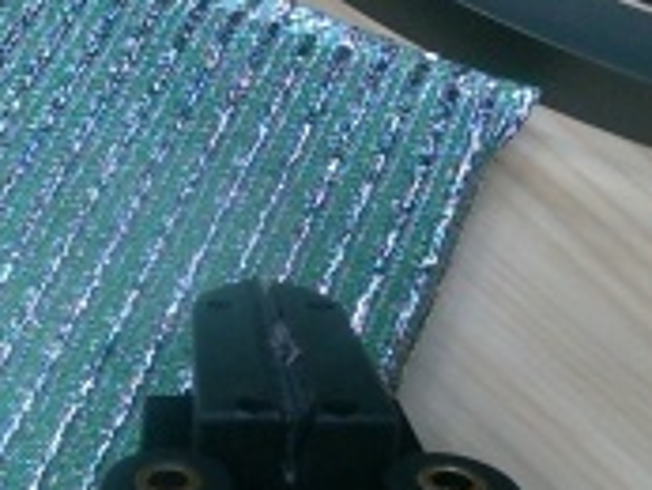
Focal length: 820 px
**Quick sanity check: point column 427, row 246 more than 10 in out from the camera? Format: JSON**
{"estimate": false}

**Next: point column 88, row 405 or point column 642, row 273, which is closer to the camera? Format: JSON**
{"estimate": "point column 88, row 405"}

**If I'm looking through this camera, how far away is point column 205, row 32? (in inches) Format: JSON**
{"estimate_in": 5.9}

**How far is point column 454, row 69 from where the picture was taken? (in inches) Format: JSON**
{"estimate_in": 6.0}

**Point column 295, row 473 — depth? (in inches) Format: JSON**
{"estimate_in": 3.0}

